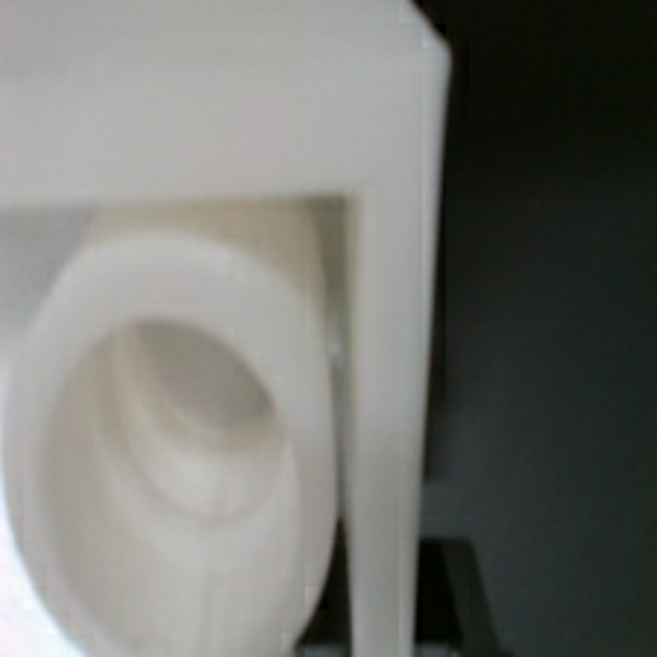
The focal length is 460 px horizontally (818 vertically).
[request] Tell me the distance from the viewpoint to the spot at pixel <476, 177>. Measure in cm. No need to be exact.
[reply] 9 cm.
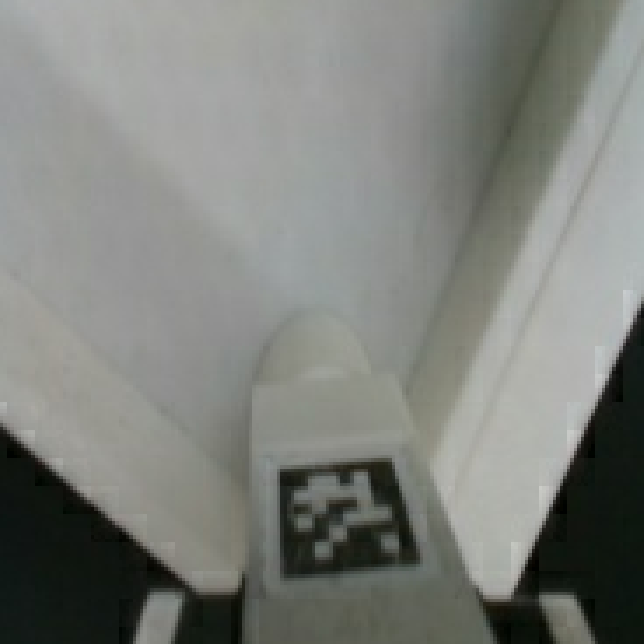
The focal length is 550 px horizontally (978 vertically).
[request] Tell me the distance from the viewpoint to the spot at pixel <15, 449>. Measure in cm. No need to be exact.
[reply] 14 cm.
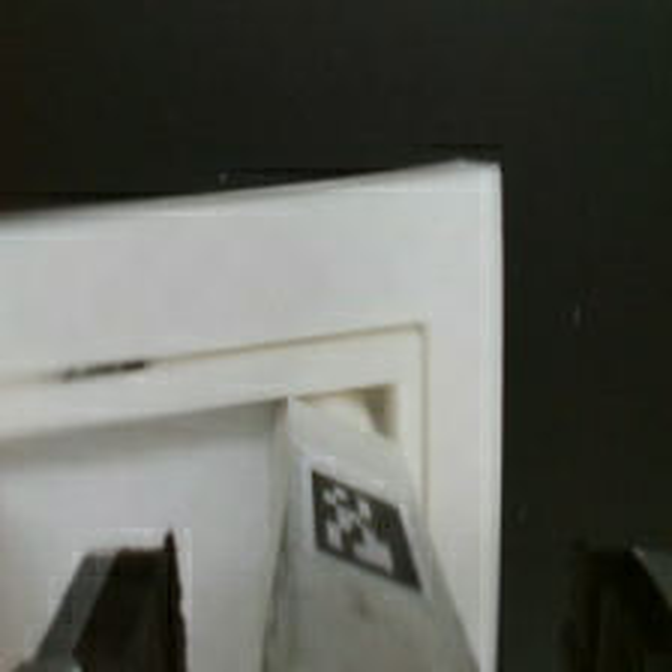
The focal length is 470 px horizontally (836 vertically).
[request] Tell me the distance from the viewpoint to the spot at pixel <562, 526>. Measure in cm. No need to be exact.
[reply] 17 cm.
